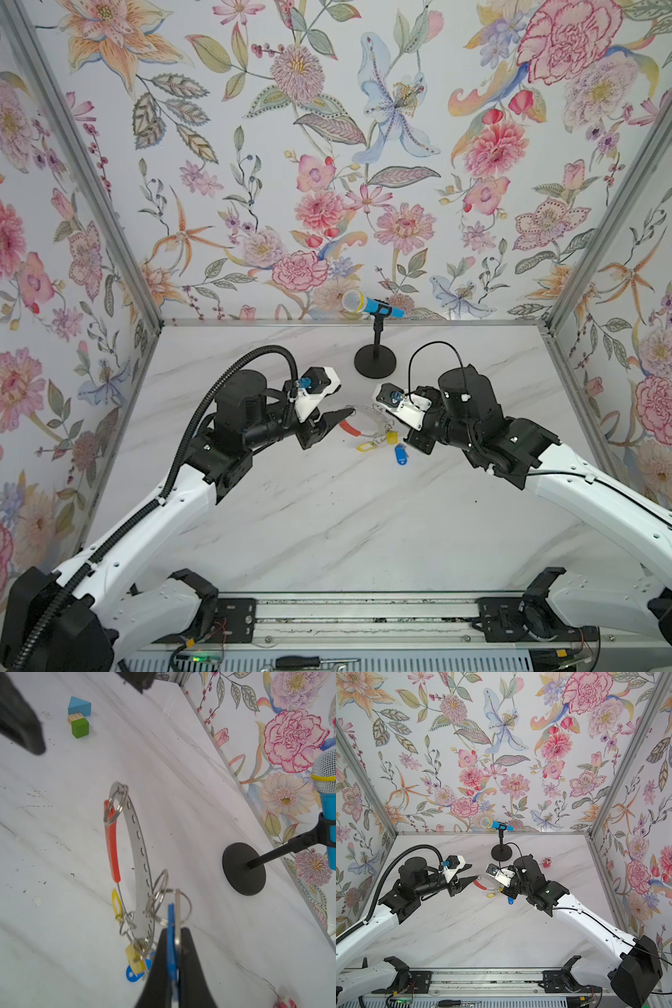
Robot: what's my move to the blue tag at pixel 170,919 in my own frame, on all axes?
Left 0.000 m, up 0.023 m, back 0.008 m.

